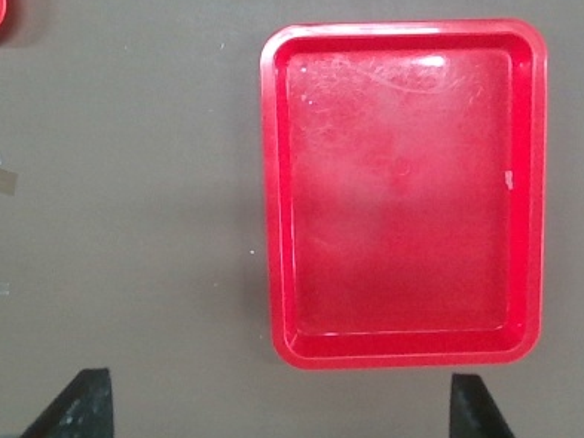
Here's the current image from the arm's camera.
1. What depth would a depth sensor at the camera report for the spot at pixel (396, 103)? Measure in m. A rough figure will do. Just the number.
0.55
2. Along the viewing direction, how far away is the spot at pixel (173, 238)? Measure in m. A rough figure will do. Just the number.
0.59
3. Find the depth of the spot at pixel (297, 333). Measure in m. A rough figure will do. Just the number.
0.60
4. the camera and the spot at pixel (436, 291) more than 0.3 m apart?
yep
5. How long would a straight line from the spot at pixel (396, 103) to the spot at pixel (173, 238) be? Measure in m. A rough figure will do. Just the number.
0.26
